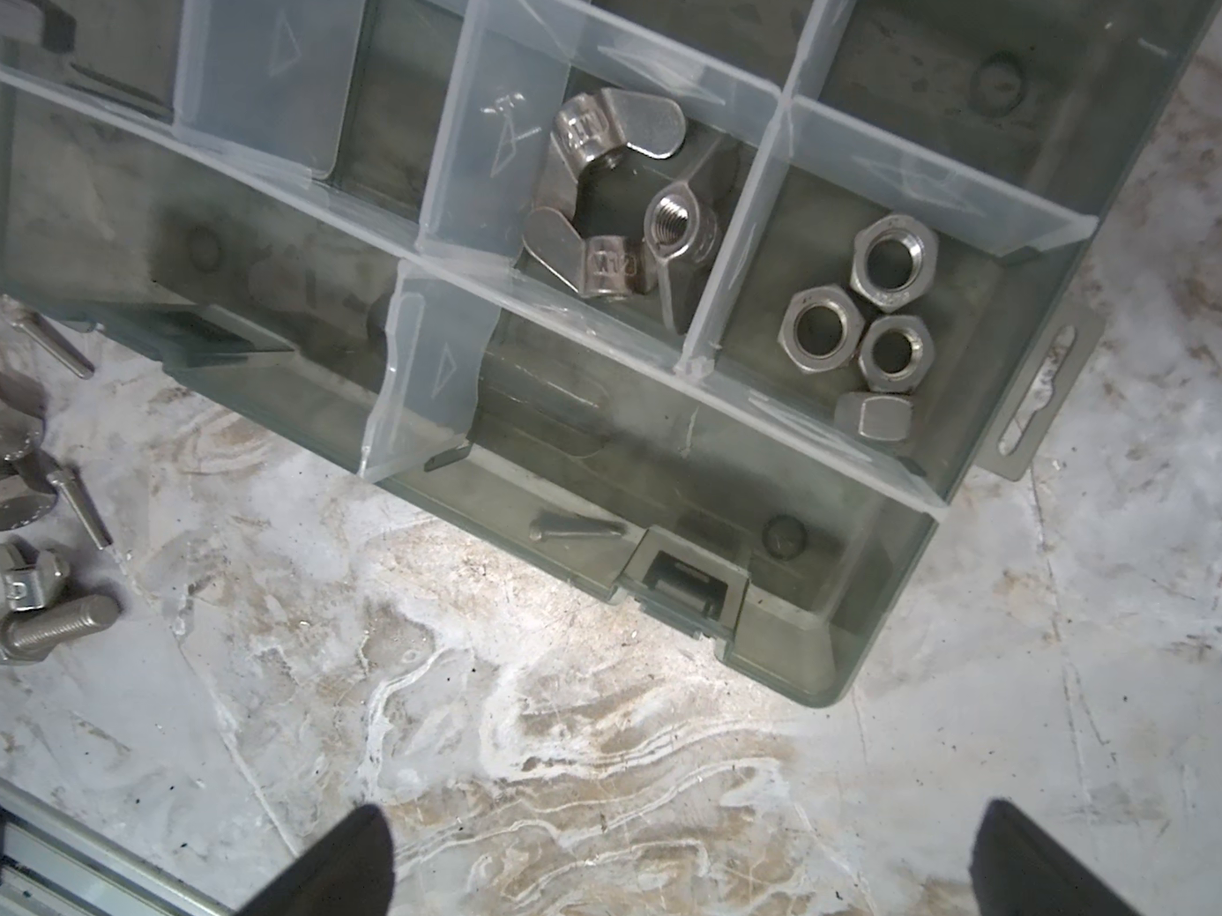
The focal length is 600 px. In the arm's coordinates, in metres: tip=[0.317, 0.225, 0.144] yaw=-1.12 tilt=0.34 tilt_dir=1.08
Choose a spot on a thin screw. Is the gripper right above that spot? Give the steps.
Thin screw: pixel (59, 476)
Spot straight below the gripper: (742, 607)
Offset right in the picture ≈ -0.297 m
Offset up in the picture ≈ 0.029 m
Picture right, in the arm's axes = (cos(yaw), sin(yaw)) = (cos(-1.12), sin(-1.12)) = (0.436, -0.900)
Picture up, in the arm's axes = (-sin(yaw), cos(yaw)) = (0.900, 0.436)
Move = offset right × picture right + offset up × picture up = -0.297 × (0.436, -0.900) + 0.029 × (0.900, 0.436) = (-0.103, 0.280) m
Target = tip + move = (0.317, 0.225) + (-0.103, 0.280) = (0.214, 0.505) m
Length of the move = √((-0.103)² + 0.280²) = 0.298 m
Lined up (within 0.02 m)? 0.298 ≥ 0.02, so no
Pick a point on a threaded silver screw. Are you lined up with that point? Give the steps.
Threaded silver screw: pixel (83, 616)
Spot straight below the gripper: (742, 607)
Offset right in the picture ≈ -0.291 m
Offset up in the picture ≈ -0.029 m
Picture right, in the arm's axes = (cos(yaw), sin(yaw)) = (cos(-1.12), sin(-1.12)) = (0.436, -0.900)
Picture up, in the arm's axes = (-sin(yaw), cos(yaw)) = (0.900, 0.436)
Move = offset right × picture right + offset up × picture up = -0.291 × (0.436, -0.900) + (-0.029) × (0.900, 0.436) = (-0.153, 0.249) m
Target = tip + move = (0.317, 0.225) + (-0.153, 0.249) = (0.164, 0.474) m
Length of the move = √((-0.153)² + 0.249²) = 0.292 m
Lined up (within 0.02 m)? 0.292 ≥ 0.02, so no
